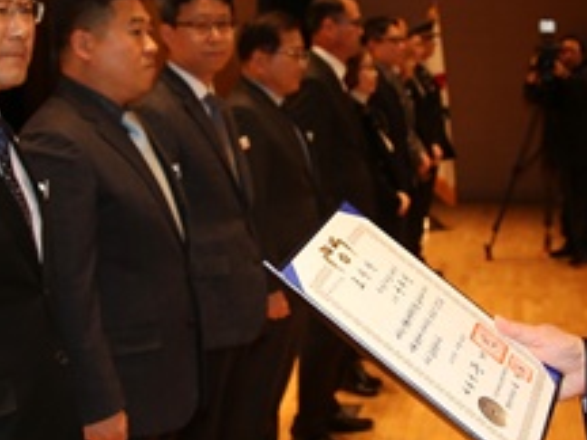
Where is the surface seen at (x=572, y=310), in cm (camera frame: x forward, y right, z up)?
(700, 171, -56)

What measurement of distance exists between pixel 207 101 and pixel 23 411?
159 centimetres

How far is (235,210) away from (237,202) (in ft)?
0.15

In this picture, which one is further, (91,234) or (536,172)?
(536,172)

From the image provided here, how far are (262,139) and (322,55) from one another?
3.36 feet

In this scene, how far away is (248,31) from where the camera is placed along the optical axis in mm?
4190

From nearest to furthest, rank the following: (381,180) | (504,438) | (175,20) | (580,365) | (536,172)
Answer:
(504,438)
(580,365)
(175,20)
(381,180)
(536,172)

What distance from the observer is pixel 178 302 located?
8.92ft

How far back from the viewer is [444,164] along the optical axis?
7398mm

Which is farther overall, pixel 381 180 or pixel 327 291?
pixel 381 180

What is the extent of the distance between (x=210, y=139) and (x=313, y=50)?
1.81 metres

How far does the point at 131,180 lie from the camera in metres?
2.60

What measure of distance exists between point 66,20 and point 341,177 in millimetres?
2268

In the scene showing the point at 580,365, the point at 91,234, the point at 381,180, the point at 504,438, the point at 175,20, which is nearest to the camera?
the point at 504,438

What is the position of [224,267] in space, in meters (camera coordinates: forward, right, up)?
(3.22, -0.20, -0.13)

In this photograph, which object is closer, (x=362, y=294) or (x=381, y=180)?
(x=362, y=294)

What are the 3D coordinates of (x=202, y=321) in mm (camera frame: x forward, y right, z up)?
(3035, -244, -270)

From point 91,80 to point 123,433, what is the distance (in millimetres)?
818

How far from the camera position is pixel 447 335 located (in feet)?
4.65

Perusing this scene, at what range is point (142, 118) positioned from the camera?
10.2ft

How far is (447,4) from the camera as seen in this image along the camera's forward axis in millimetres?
11531

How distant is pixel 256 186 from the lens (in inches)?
159

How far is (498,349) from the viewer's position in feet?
4.91
